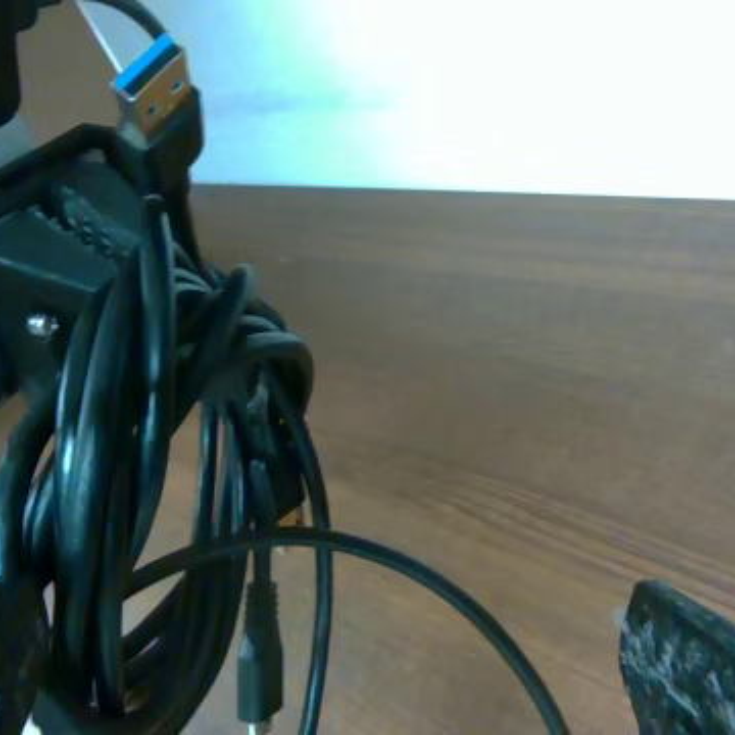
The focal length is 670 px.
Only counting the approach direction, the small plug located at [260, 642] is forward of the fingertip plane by 7 centimetres.
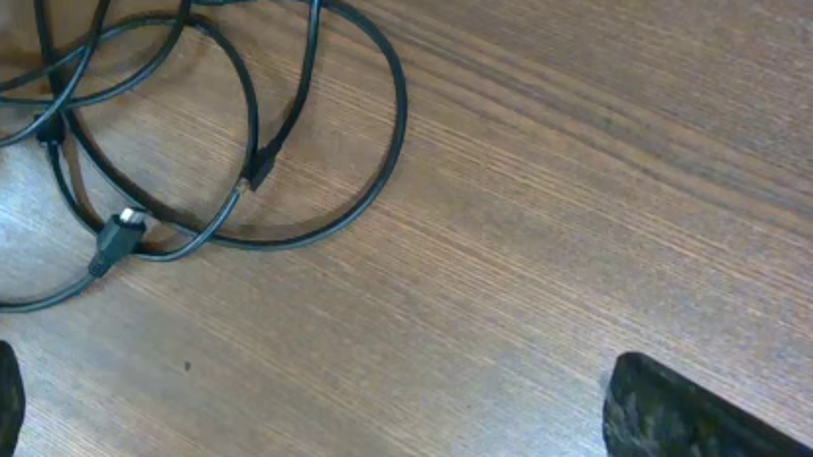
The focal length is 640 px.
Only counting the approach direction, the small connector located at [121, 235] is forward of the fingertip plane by 24 centimetres.
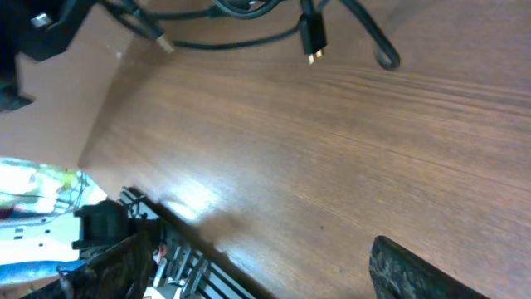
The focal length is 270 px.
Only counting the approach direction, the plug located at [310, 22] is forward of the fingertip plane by 10 centimetres.
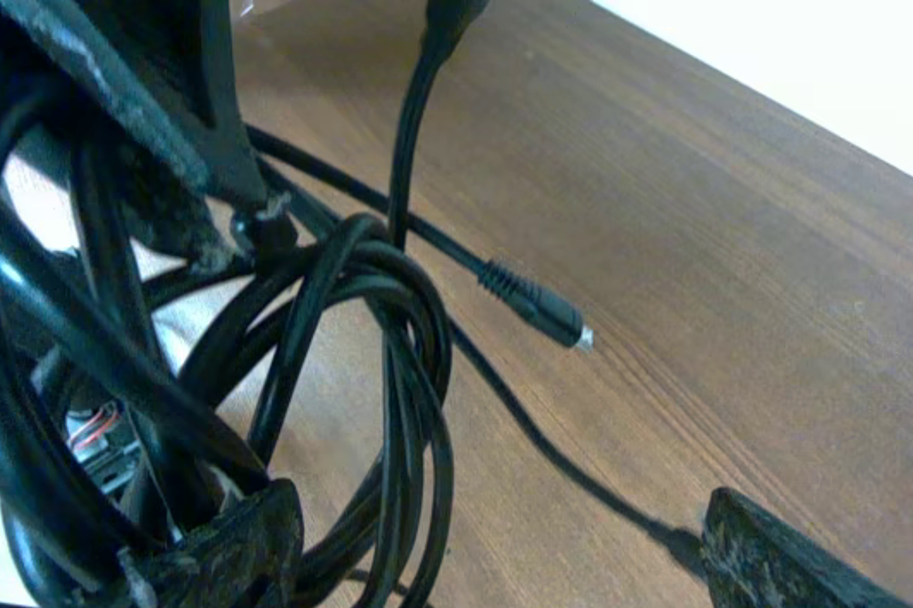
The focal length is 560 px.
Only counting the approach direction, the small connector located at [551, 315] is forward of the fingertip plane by 10 centimetres.
